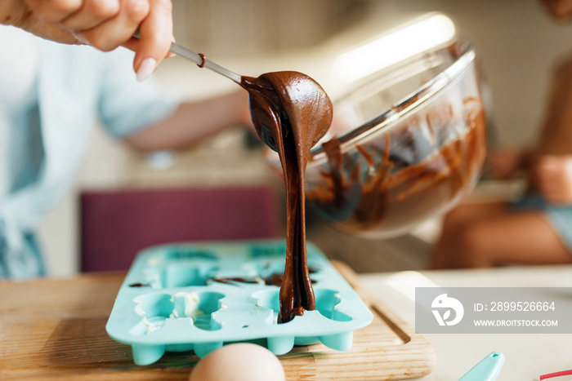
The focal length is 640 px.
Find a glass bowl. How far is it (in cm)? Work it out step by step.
Pixel: (401, 145)
Endpoints: (329, 222), (475, 52)
Span in the image = √((475 - 329)² + (222 - 52)²) = 224 px
Physical span ≈ 17.2 cm
Distance from the camera = focal length · physical span / span in the image = 640 · 17.2 / 224 = 49.1 cm
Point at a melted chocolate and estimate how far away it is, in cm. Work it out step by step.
Pixel: (292, 140)
Endpoints: (285, 72), (300, 314)
Span in the image = √((300 - 285)² + (314 - 72)²) = 242 px
Physical span ≈ 15.6 cm
Distance from the camera = focal length · physical span / span in the image = 640 · 15.6 / 242 = 41.3 cm
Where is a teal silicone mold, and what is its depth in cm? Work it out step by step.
Pixel: (231, 307)
Endpoints: (116, 299), (366, 307)
Span in the image = √((366 - 116)² + (307 - 299)²) = 250 px
Physical span ≈ 16.9 cm
Distance from the camera = focal length · physical span / span in the image = 640 · 16.9 / 250 = 43.3 cm
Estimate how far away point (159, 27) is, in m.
0.387
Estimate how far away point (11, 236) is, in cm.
66.0
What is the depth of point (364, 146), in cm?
46.2
